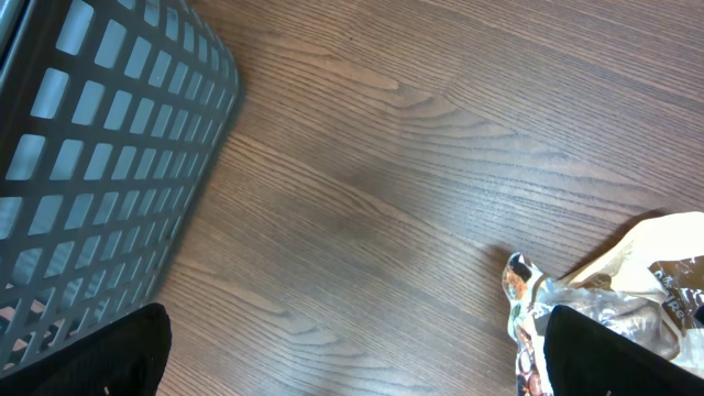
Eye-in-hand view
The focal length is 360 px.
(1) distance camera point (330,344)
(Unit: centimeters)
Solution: 40.4
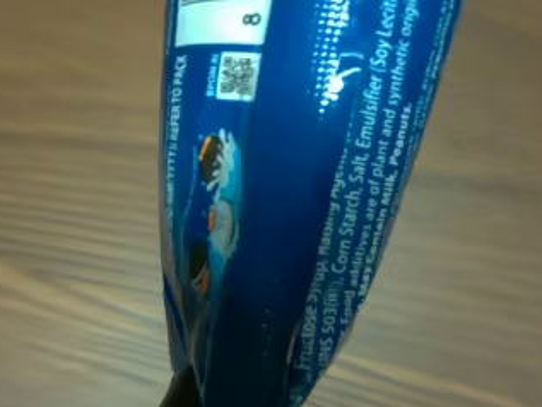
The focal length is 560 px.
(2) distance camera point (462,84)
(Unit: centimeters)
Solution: 34.0
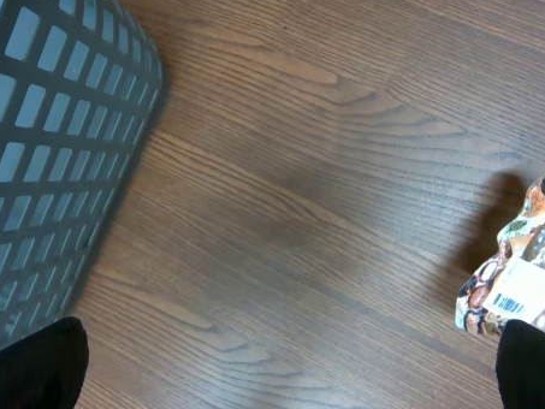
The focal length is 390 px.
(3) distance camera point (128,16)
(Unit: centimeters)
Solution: 30.6
